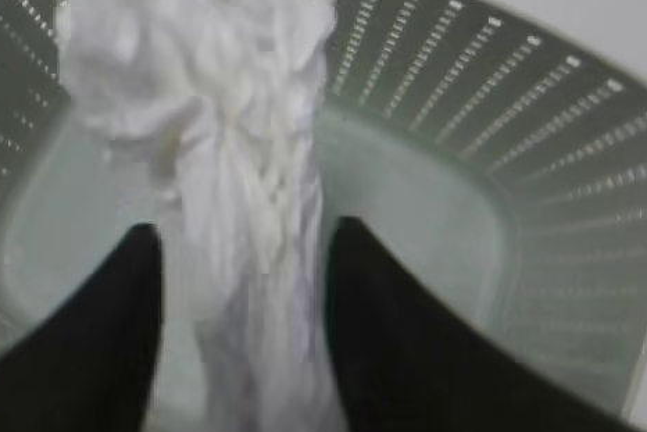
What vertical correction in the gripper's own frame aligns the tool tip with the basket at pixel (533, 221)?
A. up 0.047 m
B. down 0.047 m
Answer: B.
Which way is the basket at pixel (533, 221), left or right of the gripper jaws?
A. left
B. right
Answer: B.
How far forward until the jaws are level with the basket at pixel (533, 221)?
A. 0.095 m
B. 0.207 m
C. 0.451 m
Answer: A.
